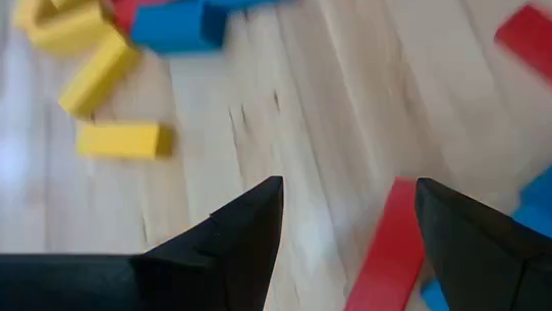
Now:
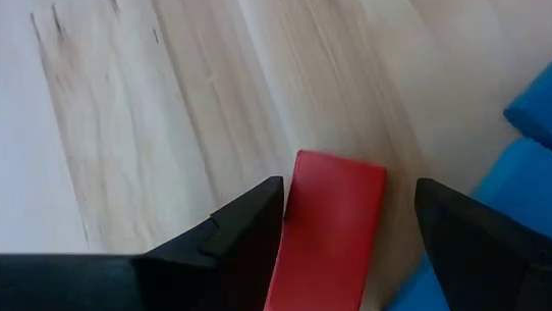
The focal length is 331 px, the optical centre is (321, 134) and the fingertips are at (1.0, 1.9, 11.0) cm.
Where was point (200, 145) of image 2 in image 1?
[325, 191]
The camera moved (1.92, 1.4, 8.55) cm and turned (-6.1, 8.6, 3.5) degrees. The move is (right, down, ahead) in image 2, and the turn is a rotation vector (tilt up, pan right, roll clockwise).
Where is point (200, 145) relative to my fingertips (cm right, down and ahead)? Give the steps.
Same point in image 1: (325, 191)
Lens distortion: small
Corrected for the turn = (325, 191) rotated by (6.1, -8.6, -3.5) degrees = (278, 157)
Parallax in x = 278 - 200 = 78 px
Pixels from centre = 278 - 321 = -43 px
Depth = (focal length * move right - pixels from centre * move ahead) / parallax = (331 * 1.92 - (-43) * 8.55) / 78 = (635.52 - (-367.65)) / 78 = 1003.17 / 78 = 12.9 cm
Right of the camera = (x - centre x) * depth / focal length = (200 - 321) * 12.9 / 331 = -4.7 cm
Down from the camera = (y - centre y) * depth / focal length = (145 - 134) * 12.9 / 331 = 0.4 cm
Offset = (right, down, depth) - fingertips = (-4.7, 0.4, 12.9) - (1.0, 1.9, 11.0) = (-5.7, -1.5, 1.9) cm
If I closed now, would that point be between the fingertips? no
